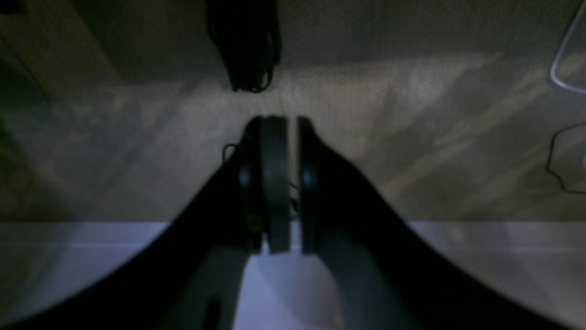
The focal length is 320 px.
distance to the spot at 68,254 minus distance to the spot at 421,193 = 183 millimetres
the spot at 512,19/the spot at 583,321 farther from lens = The spot at 583,321
further back: the spot at 318,33 or the spot at 485,228 = The spot at 485,228
